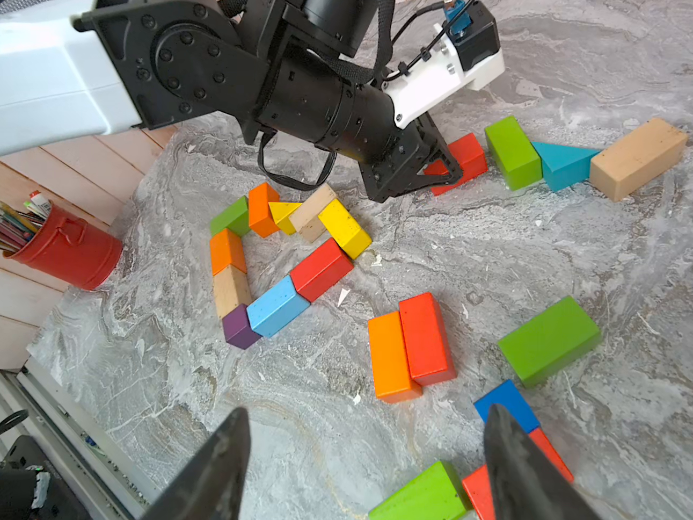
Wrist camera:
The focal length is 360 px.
The camera is separated from the purple cube @ (241, 337) by 0.373 meters.
To fit around the tan block @ (646, 151), the fingers should spread 0.038 meters.
The image puts the red block @ (327, 265) at a depth of 0.362 meters.
Along its longest axis, the green block @ (560, 335) measures 0.061 meters.
